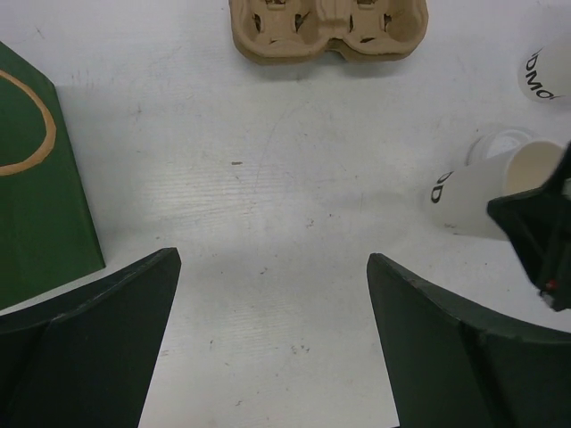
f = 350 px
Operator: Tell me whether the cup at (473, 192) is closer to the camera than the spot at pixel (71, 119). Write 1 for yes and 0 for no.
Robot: 1
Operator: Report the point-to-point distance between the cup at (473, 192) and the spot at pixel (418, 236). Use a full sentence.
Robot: The vector from the cup at (473, 192) to the spot at pixel (418, 236) has a length of 156 millimeters.
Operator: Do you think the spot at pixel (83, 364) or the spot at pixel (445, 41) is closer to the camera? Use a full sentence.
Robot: When the spot at pixel (83, 364) and the spot at pixel (445, 41) are compared by distance to the camera, the closer is the spot at pixel (83, 364).
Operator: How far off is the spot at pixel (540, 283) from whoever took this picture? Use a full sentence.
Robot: The spot at pixel (540, 283) is at a depth of 201 millimeters.
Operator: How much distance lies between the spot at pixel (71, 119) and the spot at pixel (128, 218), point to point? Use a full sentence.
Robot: The distance of the spot at pixel (71, 119) from the spot at pixel (128, 218) is about 127 millimeters.
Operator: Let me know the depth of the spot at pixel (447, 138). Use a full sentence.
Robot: The spot at pixel (447, 138) has a depth from the camera of 451 millimeters.
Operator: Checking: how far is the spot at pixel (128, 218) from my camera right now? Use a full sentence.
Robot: The spot at pixel (128, 218) has a depth from the camera of 392 millimeters.
